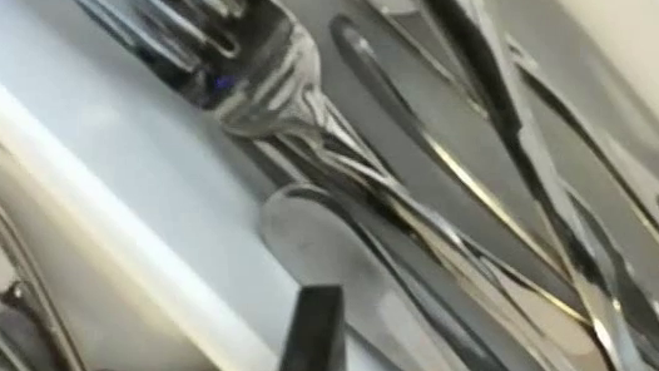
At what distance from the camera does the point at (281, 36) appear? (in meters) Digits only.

0.176

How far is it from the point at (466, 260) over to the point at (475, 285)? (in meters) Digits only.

0.006

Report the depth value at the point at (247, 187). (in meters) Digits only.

0.184

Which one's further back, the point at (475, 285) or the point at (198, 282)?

point at (475, 285)

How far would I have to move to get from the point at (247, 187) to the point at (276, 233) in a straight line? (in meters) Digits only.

0.011

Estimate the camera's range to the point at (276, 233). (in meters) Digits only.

0.184

